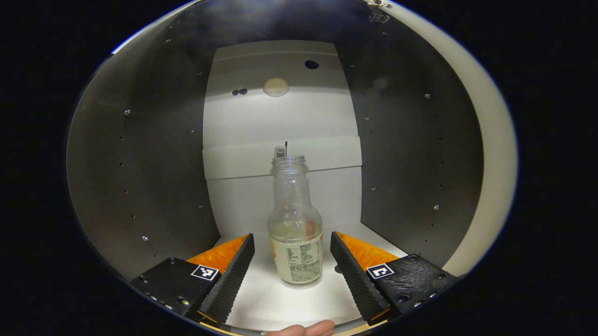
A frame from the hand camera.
Q: How far does the spot at pixel 400,105 lie from the point of view of this shot?
A: The camera is 0.188 m from the spot at pixel 400,105.
Q: Camera-to-spot at pixel 265,166 range?
A: It's about 0.308 m away.
Q: The spot at pixel 364,71 — depth?
A: Depth: 0.245 m.
Q: Find the depth of the spot at pixel 293,213.
A: About 0.145 m from the camera.
